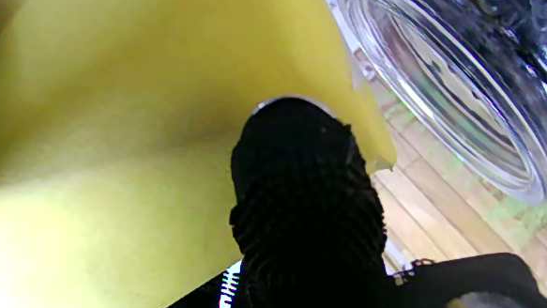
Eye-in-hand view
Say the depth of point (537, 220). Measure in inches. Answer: around 21.9 inches
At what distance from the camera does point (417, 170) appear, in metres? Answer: around 0.611 metres
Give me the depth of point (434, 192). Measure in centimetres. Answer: around 59.6 centimetres
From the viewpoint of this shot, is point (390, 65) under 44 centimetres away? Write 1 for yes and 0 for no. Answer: 1
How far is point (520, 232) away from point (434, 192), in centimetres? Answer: around 9.9 centimetres
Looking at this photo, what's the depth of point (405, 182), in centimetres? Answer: around 61.2 centimetres
